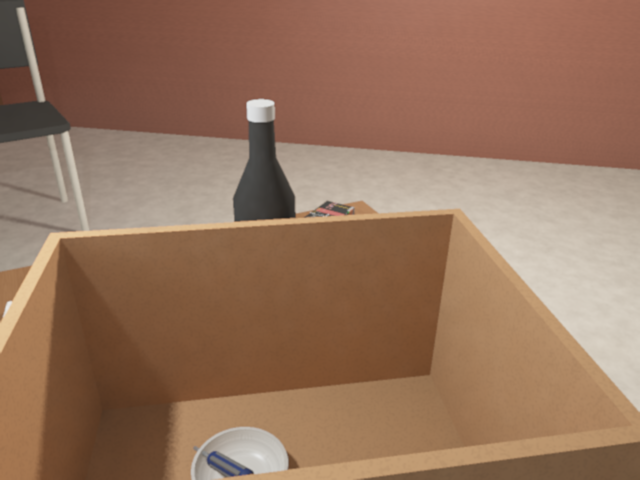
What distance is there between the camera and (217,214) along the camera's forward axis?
241.5 cm

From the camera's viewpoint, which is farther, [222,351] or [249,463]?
[222,351]

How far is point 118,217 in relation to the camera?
2376 millimetres

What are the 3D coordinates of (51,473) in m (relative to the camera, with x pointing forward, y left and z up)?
(0.441, 0.216, -0.188)

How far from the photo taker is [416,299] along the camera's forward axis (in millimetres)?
602

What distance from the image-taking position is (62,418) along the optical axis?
475mm

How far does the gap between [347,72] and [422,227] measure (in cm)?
259.6

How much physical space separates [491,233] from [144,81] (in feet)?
7.163

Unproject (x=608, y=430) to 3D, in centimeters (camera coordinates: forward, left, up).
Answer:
(31.4, -16.5, -10.9)

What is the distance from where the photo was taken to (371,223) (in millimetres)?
546

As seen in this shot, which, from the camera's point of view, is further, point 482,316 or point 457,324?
point 457,324

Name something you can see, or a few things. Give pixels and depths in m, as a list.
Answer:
- screwdriver [225, 464]: 0.483 m

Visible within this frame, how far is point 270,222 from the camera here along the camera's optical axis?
1.752 feet

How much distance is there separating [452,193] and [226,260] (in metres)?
2.245

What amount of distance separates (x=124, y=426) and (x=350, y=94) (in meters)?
2.685

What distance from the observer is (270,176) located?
2.067 ft

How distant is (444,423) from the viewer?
0.596 metres

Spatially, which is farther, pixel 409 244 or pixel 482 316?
pixel 409 244
